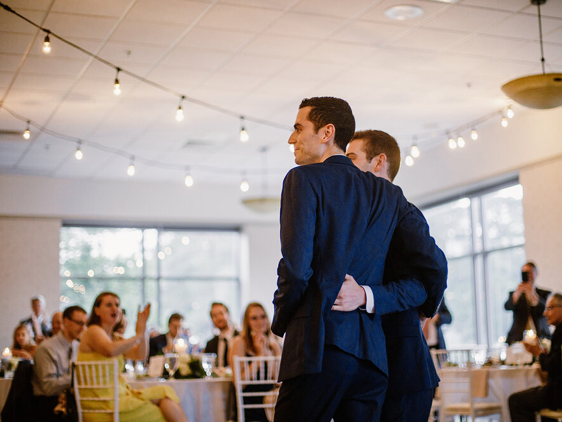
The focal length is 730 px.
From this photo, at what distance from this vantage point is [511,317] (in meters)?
10.1

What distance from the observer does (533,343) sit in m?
5.85

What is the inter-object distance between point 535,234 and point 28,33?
20.1 ft

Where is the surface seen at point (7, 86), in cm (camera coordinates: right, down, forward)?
(-275, -125, 731)

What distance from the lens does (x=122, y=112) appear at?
8268mm

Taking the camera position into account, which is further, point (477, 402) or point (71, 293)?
point (71, 293)

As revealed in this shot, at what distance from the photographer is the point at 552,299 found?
546cm

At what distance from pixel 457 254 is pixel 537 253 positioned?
2.34 metres

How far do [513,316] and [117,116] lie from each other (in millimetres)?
4933

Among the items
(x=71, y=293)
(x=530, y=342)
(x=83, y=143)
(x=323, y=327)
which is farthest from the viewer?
(x=71, y=293)

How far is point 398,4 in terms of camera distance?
5.54 meters

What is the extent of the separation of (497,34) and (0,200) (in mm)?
8101

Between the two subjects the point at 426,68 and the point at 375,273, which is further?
the point at 426,68

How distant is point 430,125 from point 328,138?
7562 mm

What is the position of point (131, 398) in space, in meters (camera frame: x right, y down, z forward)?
(-0.98, 1.23, 4.77)

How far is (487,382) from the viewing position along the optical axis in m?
5.89

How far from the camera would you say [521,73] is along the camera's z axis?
7.29 m

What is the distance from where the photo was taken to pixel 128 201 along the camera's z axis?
12.1m

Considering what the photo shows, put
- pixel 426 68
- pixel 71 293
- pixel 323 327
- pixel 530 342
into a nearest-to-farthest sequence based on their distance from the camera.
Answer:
pixel 323 327, pixel 530 342, pixel 426 68, pixel 71 293

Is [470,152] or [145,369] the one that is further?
[470,152]

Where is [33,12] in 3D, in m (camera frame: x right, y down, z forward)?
(-1.87, -1.50, 5.50)

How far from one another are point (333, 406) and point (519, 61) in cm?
596

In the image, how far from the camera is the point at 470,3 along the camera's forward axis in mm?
5561
